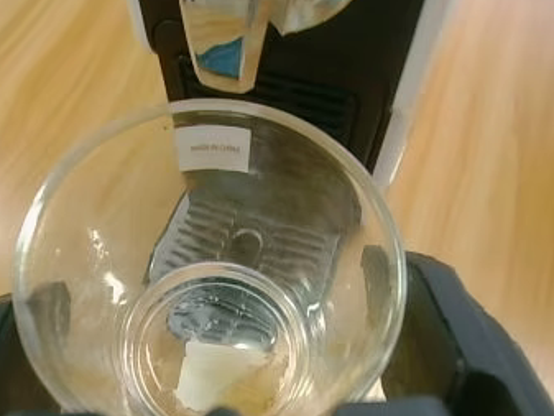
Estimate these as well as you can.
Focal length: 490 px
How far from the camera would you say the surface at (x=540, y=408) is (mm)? 72 mm or so.
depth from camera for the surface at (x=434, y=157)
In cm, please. Its depth is about 31.9 cm.
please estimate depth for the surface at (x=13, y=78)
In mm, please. Close to 353 mm.
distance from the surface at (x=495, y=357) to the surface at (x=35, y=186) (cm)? 28.8 cm
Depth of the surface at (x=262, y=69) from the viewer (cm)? Its depth is about 18.5 cm.
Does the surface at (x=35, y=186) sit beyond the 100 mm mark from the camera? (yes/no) yes
